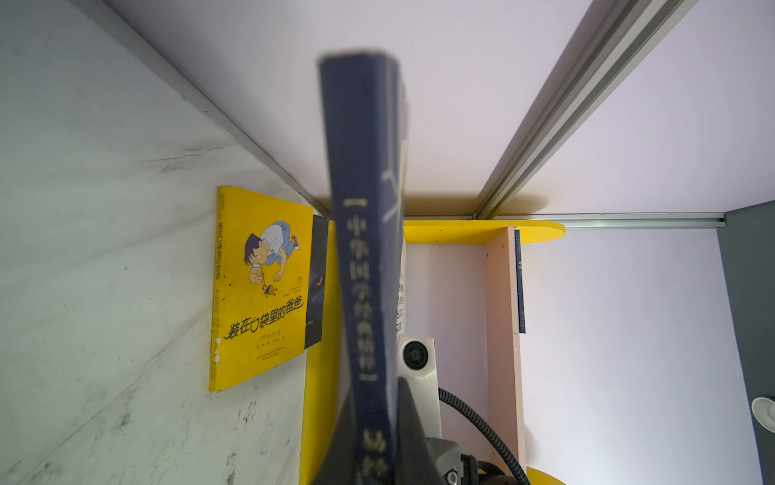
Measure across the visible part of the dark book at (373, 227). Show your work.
Real size ≈ 7.7 cm
Endpoints: (358, 53), (395, 459)
Size in the image = sqrt((395 - 358)^2 + (459 - 53)^2) = 408 px
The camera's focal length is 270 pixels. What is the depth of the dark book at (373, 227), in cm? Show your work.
Depth = focal length * real size / size in the image = 270 * 7.7 / 408 = 5.1 cm
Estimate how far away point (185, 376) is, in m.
0.26
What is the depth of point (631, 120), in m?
0.33
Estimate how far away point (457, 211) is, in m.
0.71
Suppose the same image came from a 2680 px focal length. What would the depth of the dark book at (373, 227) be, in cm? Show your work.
Depth = focal length * real size / size in the image = 2680 * 7.7 / 408 = 50.6 cm
